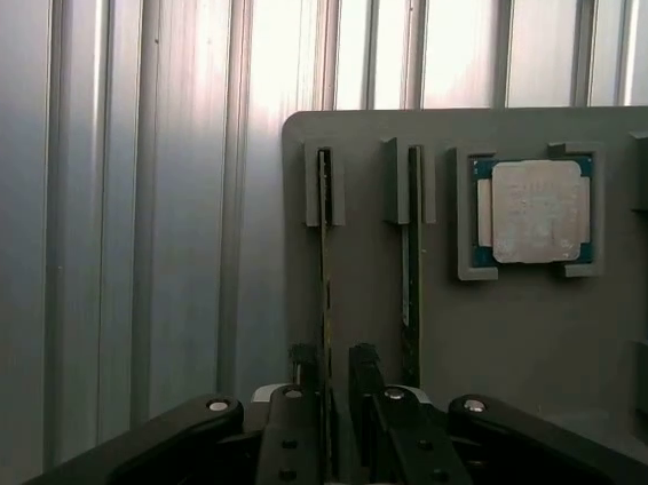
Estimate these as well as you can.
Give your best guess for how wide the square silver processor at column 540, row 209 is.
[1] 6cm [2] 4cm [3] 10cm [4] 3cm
[2]
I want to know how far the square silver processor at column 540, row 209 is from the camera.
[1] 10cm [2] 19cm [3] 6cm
[2]
